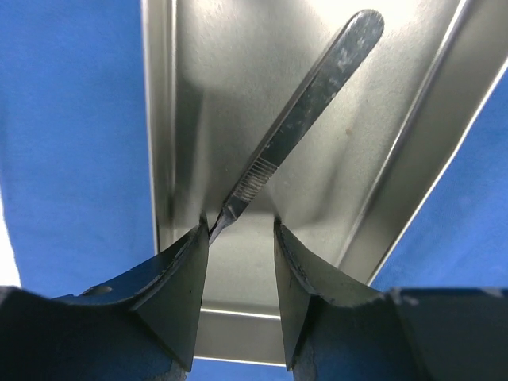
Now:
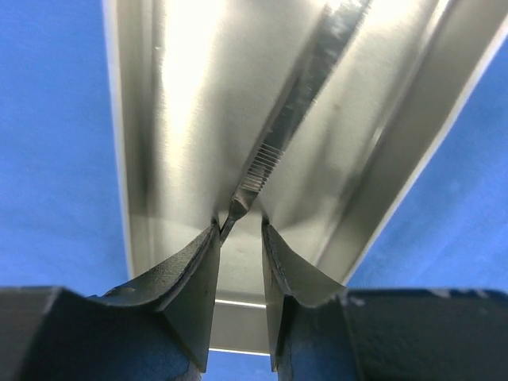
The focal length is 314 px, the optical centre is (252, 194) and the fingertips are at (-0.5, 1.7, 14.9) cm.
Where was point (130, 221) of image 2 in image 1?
[156, 228]
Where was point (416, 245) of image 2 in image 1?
[430, 257]
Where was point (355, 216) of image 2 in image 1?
[378, 217]
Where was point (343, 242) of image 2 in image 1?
[367, 243]
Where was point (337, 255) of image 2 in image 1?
[362, 256]
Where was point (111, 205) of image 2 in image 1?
[143, 210]
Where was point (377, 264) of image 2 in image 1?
[392, 276]
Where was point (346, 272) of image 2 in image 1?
[370, 276]
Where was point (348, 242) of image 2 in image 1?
[373, 243]
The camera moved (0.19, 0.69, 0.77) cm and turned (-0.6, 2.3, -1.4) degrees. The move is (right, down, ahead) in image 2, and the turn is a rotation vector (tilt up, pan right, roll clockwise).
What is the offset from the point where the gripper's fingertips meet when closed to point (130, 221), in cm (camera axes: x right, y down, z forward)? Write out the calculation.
In image 1: (156, 228)
Lens distortion: too large to triangulate
Depth ≈ 13.4 cm
Right of the camera = (x - centre x) × depth / focal length = (130 - 252) × 13.4 / 314 = -5.2 cm
Down from the camera = (y - centre y) × depth / focal length = (221 - 194) × 13.4 / 314 = 1.2 cm
Offset = (right, down, depth) - fingertips = (-5.2, 1.2, 13.4) - (-0.5, 1.7, 14.9) = (-4.7, -0.5, -1.5) cm
Between the fingers? maybe
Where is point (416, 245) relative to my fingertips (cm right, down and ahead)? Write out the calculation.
In image 1: (430, 257)
Lens distortion: small
With the camera's turn undone = (430, 257) rotated by (0.6, -2.3, 1.4) degrees = (412, 256)
Shift in y = 256 - 245 = 11 px
Pixels from centre = 256 - 194 = 62 px
Depth = (focal length × move down - pixels from centre × move ahead) / shift = (314 × 0.69 - 62 × 0.77) / 11 = (216.66 - 47.74) / 11 = 168.92 / 11 = 15.4 cm
Right of the camera = (x - centre x) × depth / focal length = (416 - 252) × 15.4 / 314 = 8.0 cm
Down from the camera = (y - centre y) × depth / focal length = (245 - 194) × 15.4 / 314 = 2.5 cm
Offset = (right, down, depth) - fingertips = (8.0, 2.5, 15.4) - (-0.5, 1.7, 14.9) = (8.5, 0.8, 0.5) cm
Between the fingers? no
